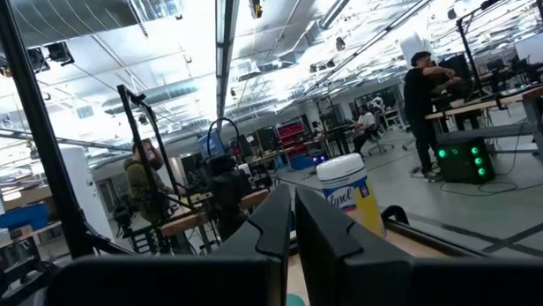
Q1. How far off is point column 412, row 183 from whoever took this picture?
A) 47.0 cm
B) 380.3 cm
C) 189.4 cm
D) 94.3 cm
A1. B) 380.3 cm

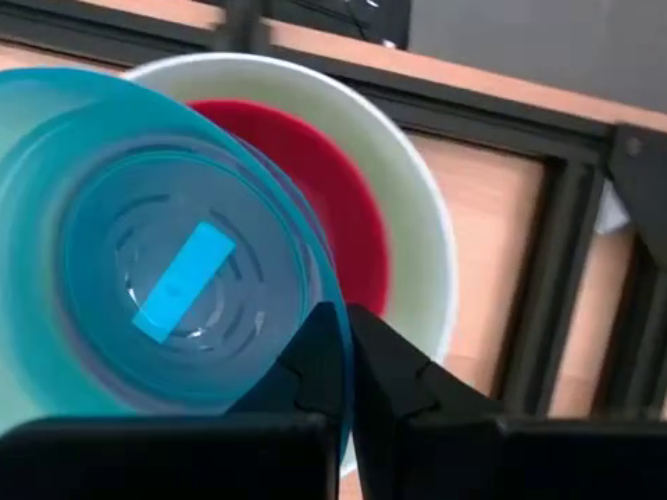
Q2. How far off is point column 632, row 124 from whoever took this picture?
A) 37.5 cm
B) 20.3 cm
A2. B) 20.3 cm

